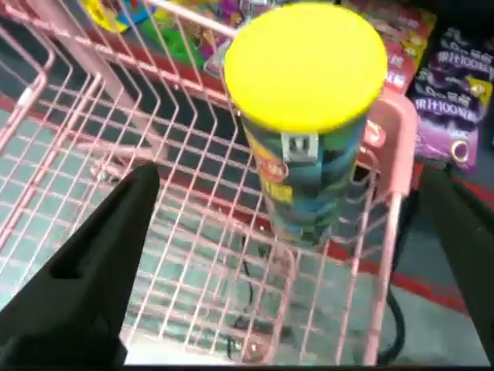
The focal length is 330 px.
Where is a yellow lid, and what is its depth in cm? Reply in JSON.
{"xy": [306, 57], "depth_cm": 14.5}
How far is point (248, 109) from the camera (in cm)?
13.9
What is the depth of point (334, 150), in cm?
15.7
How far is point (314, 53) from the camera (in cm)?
14.5
